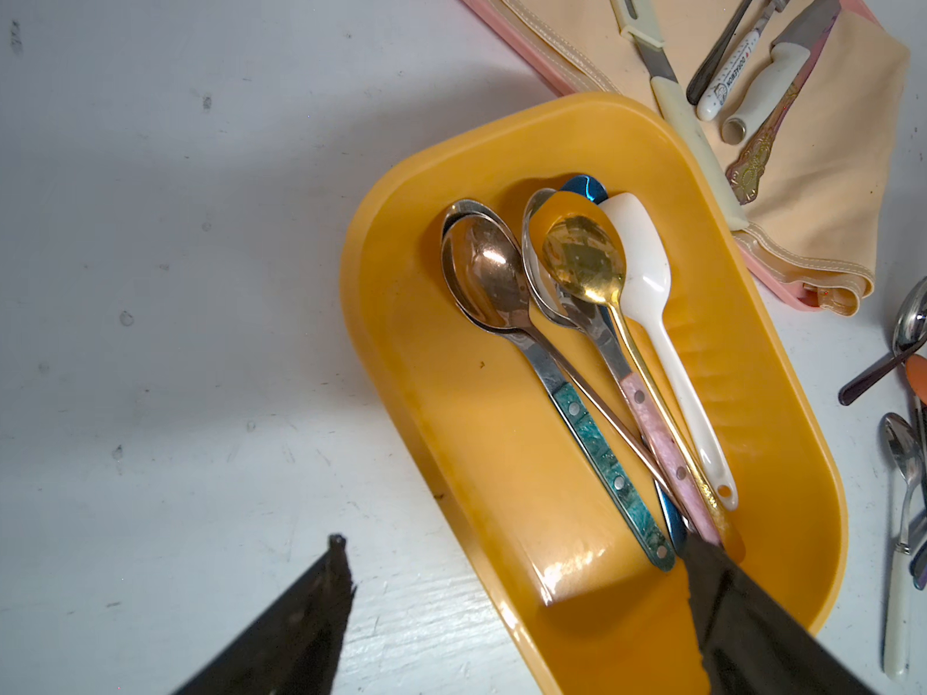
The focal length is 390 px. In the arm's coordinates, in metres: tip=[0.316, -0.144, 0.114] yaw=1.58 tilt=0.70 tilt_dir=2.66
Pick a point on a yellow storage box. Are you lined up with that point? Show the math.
Yellow storage box: at (459, 420)
Spot straight below the gripper: (440, 478)
Gap right in the picture ≈ 0.008 m
Gap up in the picture ≈ 0.026 m
Picture right, in the arm's axes = (cos(yaw), sin(yaw)) = (cos(1.58), sin(1.58)) = (-0.009, 1.000)
Picture up, in the arm's axes = (-sin(yaw), cos(yaw)) = (-1.000, -0.009)
Move = gap right × picture right + gap up × picture up = 0.008 × (-0.009, 1.000) + 0.026 × (-1.000, -0.009) = (-0.026, 0.008) m
Target = tip + move = (0.316, -0.144) + (-0.026, 0.008) = (0.290, -0.136) m
Length of the move = √((-0.026)² + 0.008²) = 0.027 m
Lined up (within 0.02 m)? 0.027 ≥ 0.02, so no
